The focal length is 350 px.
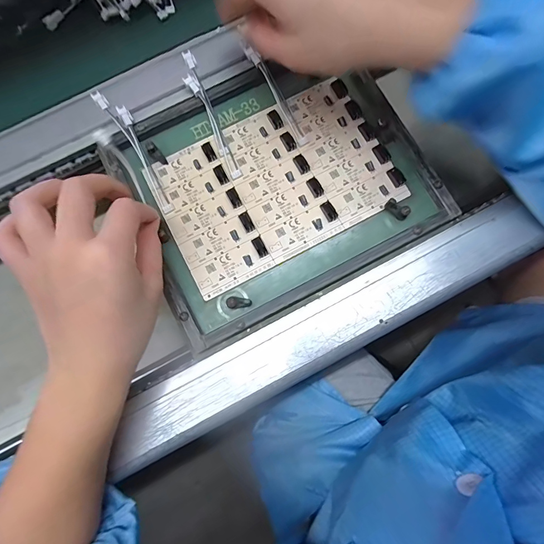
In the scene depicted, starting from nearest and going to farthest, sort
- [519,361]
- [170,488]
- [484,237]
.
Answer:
[484,237]
[519,361]
[170,488]

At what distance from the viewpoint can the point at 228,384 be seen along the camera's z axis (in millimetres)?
264

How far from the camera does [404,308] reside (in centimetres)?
27.2

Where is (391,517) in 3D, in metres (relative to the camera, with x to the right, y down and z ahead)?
(0.083, 0.171, 0.243)

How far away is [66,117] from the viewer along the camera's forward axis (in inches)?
12.17

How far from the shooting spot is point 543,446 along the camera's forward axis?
9.21 inches

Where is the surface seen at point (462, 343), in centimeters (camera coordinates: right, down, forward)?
(28.9, 10.8, 53.0)

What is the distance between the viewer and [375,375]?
509 mm

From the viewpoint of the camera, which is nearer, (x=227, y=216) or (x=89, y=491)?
(x=89, y=491)

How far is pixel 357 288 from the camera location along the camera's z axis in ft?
0.912

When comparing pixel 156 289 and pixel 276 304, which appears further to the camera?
pixel 276 304

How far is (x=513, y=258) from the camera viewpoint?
280mm

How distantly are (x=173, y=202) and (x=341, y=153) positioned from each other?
0.153 m

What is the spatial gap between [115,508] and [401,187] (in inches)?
13.12

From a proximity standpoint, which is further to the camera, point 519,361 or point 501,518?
point 519,361

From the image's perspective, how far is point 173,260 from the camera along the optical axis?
291mm

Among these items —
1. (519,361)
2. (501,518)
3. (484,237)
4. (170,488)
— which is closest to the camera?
(501,518)

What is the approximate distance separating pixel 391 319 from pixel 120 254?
7.88 inches

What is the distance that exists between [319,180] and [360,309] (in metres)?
0.115

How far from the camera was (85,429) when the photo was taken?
21.4cm

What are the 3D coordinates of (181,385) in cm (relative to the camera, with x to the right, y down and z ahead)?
(-6.9, 8.6, 26.6)

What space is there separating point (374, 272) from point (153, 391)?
0.653 ft

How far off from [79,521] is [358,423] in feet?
0.965
